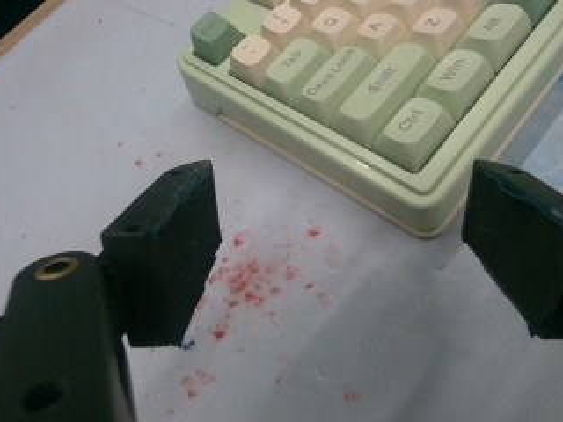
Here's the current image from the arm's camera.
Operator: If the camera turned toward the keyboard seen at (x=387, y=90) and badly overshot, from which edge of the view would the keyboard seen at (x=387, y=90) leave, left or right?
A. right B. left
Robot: B
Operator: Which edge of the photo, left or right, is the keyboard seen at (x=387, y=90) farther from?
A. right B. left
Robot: B
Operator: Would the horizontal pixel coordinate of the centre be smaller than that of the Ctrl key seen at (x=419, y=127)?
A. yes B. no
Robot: A
